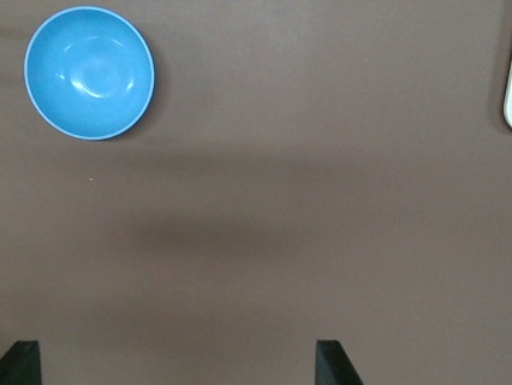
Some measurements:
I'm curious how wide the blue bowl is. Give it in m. Side to side, the width of the blue bowl is about 0.134 m.
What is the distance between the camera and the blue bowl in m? Looking through the camera, the blue bowl is about 0.520 m away.
